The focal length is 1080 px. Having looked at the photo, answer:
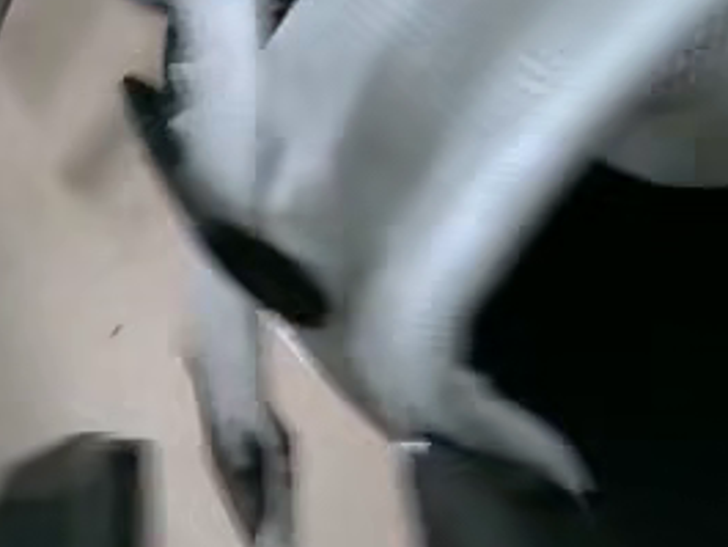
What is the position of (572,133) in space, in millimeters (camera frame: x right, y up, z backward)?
(14, 10, -79)

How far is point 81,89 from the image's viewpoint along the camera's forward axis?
240 mm

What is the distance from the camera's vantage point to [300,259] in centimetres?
9.1

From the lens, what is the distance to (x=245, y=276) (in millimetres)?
92

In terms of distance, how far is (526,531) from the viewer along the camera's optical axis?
0.078 m

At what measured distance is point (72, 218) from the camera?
0.744 ft

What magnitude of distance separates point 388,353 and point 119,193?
147 millimetres

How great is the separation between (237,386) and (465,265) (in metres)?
0.023

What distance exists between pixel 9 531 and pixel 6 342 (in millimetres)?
162

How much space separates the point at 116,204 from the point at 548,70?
15.5cm

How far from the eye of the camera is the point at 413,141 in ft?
0.277

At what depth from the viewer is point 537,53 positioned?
0.083m

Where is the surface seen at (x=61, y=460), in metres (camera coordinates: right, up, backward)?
(-0.023, -0.014, -0.079)

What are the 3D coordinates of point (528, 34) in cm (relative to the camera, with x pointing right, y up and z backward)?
(1.2, 1.7, -8.4)

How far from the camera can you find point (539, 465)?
0.286 feet

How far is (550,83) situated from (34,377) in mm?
160

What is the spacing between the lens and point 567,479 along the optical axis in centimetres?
8.7
